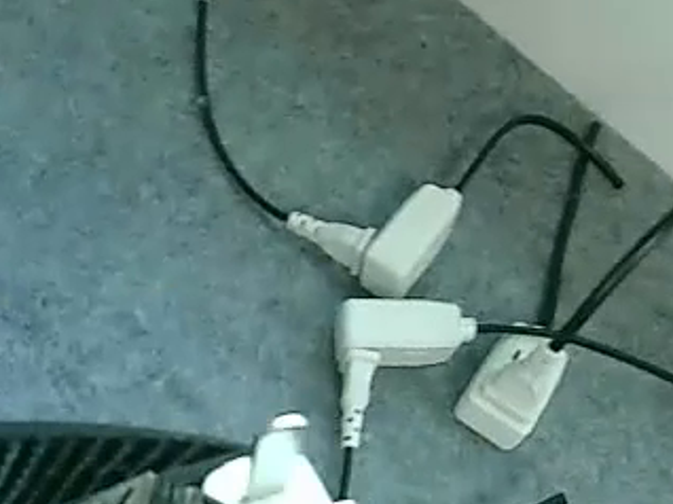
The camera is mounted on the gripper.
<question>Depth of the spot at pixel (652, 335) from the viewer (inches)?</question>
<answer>Maybe 17.6 in.</answer>
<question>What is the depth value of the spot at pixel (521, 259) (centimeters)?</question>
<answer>45.2 cm, roughly.</answer>
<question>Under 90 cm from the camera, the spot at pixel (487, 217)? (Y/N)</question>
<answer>Y</answer>
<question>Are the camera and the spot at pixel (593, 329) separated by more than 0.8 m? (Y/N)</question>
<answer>N</answer>
